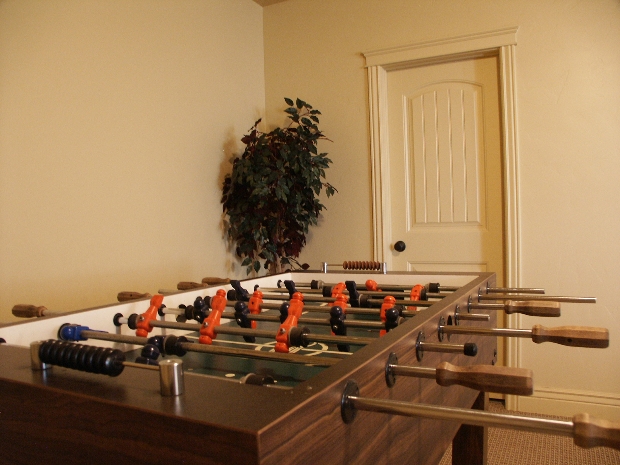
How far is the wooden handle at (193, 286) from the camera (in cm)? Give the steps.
Edges: (176, 285), (206, 285)
Actual size ~ 11.5 cm
Size in the image = 206 - 176 = 30 px
Focal length ~ 500 px
Distance = focal length * actual size / size in the image = 500 * 11.5 / 30 = 191.7 cm
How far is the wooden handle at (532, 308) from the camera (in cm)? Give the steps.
Edges: (504, 307), (560, 309)
Actual size ~ 13.3 cm
Size in the image = sqrt((560 - 504)**2 + (309 - 307)**2) = 56 px
Distance = focal length * actual size / size in the image = 500 * 13.3 / 56 = 118.8 cm
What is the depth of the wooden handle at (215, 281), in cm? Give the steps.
Edges: (201, 280), (230, 280)
Actual size ~ 11.6 cm
Size in the image = 230 - 201 = 29 px
Distance = focal length * actual size / size in the image = 500 * 11.6 / 29 = 200.0 cm
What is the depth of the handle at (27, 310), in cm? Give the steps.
Edges: (12, 308), (47, 309)
Actual size ~ 9.9 cm
Size in the image = sqrt((47 - 12)**2 + (309 - 308)**2) = 35 px
Distance = focal length * actual size / size in the image = 500 * 9.9 / 35 = 141.4 cm
